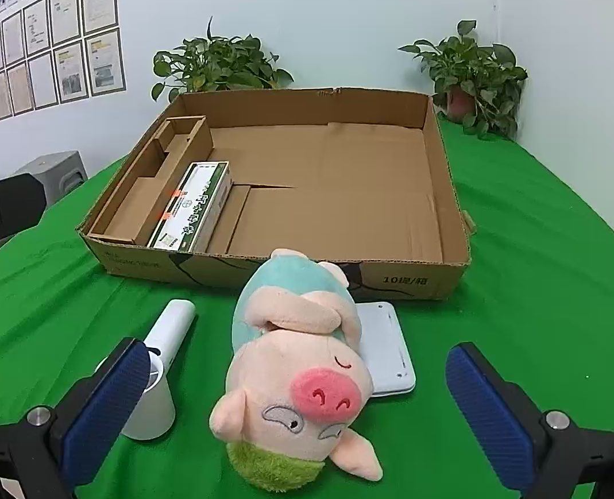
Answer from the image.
Checking: how far is the surface at (x=82, y=296) from my camera right now?
Answer:
36.7 cm
Which is closest to the camera between the surface at (x=448, y=409) and the surface at (x=110, y=62)?
Answer:
the surface at (x=448, y=409)
Work out how far the surface at (x=110, y=62) is from the surface at (x=82, y=296).
Answer:
139.9 cm
How far does the surface at (x=429, y=174) lie from the point of view of this shot?
Answer:
48.0 cm
I want to know how far the surface at (x=582, y=128) is from the camera.
Answer:
61.1 cm
